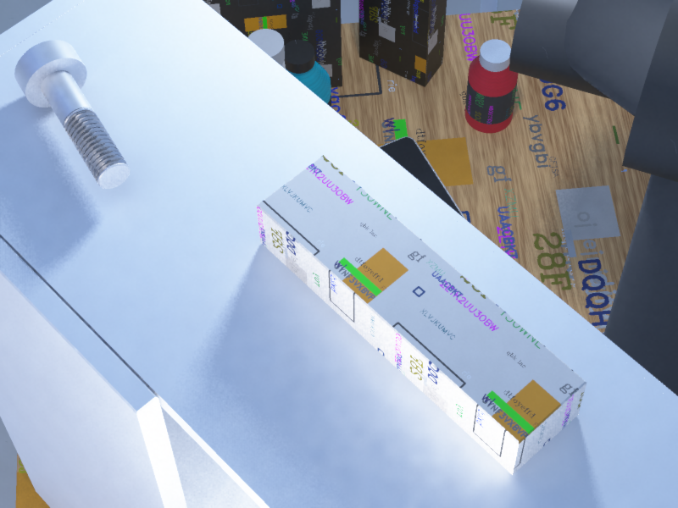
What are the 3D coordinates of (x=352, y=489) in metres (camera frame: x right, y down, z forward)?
(0.007, 0.117, 0.731)

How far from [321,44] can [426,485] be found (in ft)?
2.65

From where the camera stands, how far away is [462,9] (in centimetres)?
261.8

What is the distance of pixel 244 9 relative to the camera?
4.638 feet

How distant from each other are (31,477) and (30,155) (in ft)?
1.58

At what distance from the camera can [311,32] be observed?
145.2 centimetres

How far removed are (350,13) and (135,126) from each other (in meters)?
1.80

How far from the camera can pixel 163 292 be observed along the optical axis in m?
0.79

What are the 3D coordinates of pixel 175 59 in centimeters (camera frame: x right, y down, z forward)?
(-9.8, -11.6, 88.1)

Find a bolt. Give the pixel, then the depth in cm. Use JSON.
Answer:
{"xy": [61, 91], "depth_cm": 83.3}

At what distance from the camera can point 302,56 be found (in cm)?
135.8

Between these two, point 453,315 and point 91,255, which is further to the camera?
point 91,255

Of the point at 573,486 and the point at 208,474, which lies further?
the point at 208,474

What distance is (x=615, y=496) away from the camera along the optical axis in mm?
727

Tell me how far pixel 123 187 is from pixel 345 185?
13.3 cm

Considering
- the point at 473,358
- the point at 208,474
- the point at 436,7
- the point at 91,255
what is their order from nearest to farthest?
the point at 473,358, the point at 91,255, the point at 208,474, the point at 436,7

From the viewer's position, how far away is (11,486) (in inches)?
84.32

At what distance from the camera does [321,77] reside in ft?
4.54
